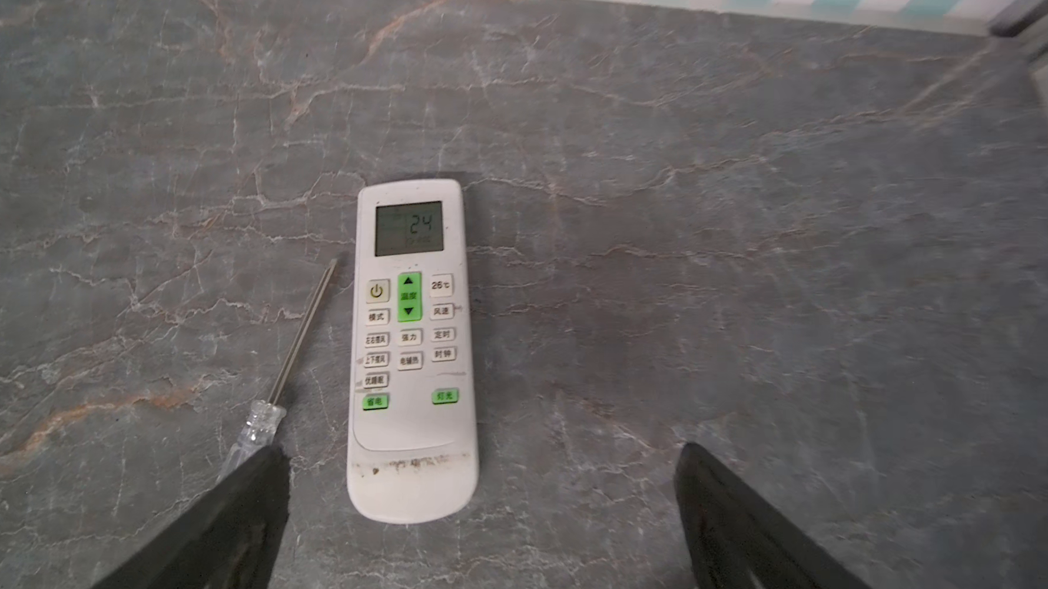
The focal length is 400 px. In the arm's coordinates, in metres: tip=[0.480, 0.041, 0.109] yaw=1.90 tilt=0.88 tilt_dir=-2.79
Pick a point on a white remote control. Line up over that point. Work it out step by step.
White remote control: at (413, 350)
Where the gripper would land: (484, 453)
Offset right in the picture: about -0.033 m
Offset up in the picture: about 0.041 m
Picture right, in the arm's axes = (cos(yaw), sin(yaw)) = (cos(1.90), sin(1.90)) = (-0.323, 0.946)
Picture up, in the arm's axes = (-sin(yaw), cos(yaw)) = (-0.946, -0.323)
Move = offset right * picture right + offset up * picture up = -0.033 * (-0.323, 0.946) + 0.041 * (-0.946, -0.323) = (-0.028, -0.044) m
Goal = tip + move = (0.480, 0.041) + (-0.028, -0.044) = (0.452, -0.003) m
Length of the move = sqrt((-0.028)^2 + (-0.044)^2) = 0.052 m
Lined up before moving (within 0.02 m)? 0.052 >= 0.02, so no
